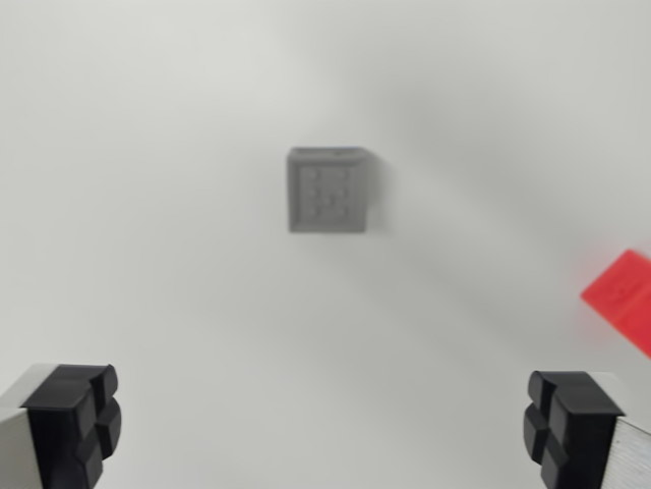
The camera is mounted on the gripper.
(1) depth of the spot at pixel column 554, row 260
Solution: 418 millimeters.
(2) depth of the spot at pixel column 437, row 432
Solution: 465 millimeters.
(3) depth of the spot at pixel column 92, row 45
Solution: 376 millimeters.
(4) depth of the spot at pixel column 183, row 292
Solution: 428 millimeters.
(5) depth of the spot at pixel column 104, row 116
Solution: 389 millimeters.
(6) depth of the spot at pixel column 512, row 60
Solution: 376 millimeters.
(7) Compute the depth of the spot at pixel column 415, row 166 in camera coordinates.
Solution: 398 millimeters.
